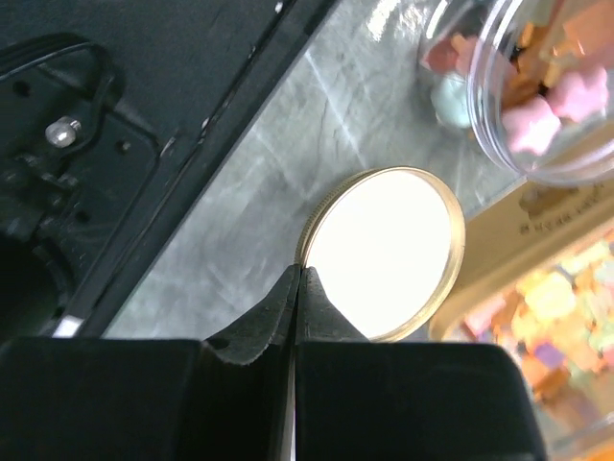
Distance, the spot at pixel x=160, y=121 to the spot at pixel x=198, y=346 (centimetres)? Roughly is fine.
around 16 cm
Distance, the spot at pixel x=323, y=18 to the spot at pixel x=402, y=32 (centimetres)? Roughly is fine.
around 4 cm
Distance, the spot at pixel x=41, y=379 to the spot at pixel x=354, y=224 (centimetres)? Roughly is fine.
around 13 cm
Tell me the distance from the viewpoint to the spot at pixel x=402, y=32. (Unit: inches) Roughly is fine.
around 7 in
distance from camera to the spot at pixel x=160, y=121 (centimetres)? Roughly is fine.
around 17 cm
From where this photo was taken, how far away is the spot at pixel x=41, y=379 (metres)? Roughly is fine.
around 0.03 m
